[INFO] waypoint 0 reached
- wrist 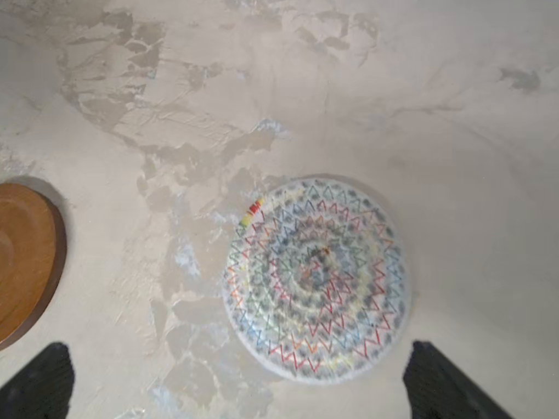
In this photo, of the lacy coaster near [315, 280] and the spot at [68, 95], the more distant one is the spot at [68, 95].
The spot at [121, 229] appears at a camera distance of 248 mm.
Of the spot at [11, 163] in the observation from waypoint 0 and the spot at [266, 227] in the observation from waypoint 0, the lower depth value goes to the spot at [266, 227] in the observation from waypoint 0.
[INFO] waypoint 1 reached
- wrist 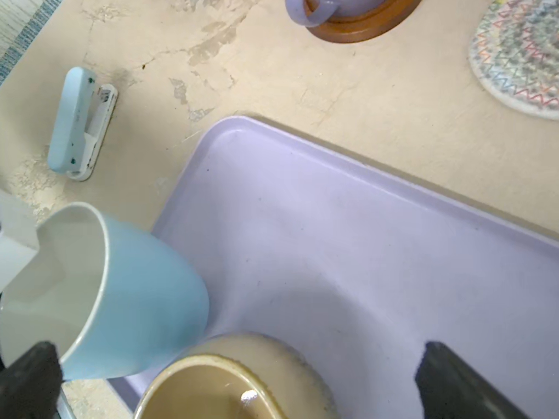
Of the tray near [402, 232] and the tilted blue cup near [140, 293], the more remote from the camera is the tray.
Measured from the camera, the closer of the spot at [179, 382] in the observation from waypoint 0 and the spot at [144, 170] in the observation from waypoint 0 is the spot at [179, 382] in the observation from waypoint 0.
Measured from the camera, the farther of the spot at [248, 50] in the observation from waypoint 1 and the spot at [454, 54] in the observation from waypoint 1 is the spot at [248, 50] in the observation from waypoint 1.
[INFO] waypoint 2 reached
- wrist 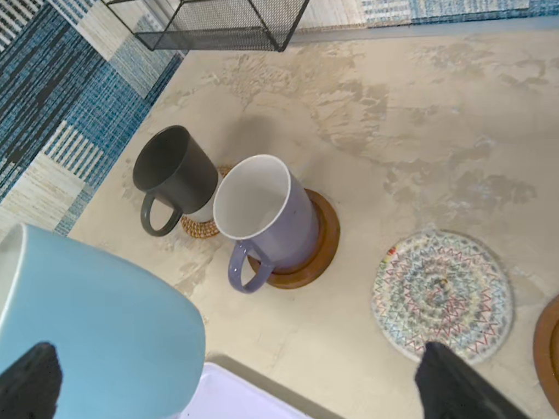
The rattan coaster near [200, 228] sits 501 mm from the camera.
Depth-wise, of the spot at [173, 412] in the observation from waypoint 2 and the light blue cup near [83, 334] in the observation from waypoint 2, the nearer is the light blue cup near [83, 334] in the observation from waypoint 2.
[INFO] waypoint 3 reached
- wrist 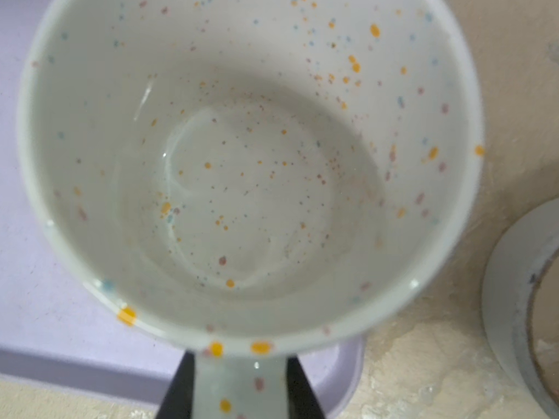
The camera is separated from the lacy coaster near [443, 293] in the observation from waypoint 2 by 339 mm.
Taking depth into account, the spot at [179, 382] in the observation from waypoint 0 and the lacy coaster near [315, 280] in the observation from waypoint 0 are 93 mm apart.
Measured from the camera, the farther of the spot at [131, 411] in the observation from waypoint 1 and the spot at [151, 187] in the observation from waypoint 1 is the spot at [151, 187] in the observation from waypoint 1.
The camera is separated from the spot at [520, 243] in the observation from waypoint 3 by 163 mm.
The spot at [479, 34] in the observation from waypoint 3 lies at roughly 164 mm from the camera.
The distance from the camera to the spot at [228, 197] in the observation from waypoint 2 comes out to 388 mm.
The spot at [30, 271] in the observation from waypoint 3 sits 181 mm from the camera.
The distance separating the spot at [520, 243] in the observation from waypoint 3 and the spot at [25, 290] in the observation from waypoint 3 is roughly 227 mm.
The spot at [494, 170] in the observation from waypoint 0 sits 234 mm from the camera.
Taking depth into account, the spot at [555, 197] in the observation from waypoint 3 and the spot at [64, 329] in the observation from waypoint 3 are 232 mm apart.
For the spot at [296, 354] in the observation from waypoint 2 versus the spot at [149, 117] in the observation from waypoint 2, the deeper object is the spot at [149, 117] in the observation from waypoint 2.
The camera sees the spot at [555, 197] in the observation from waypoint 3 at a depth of 171 mm.
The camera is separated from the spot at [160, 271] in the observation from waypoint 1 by 212 mm.
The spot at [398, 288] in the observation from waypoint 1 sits 244 mm from the camera.
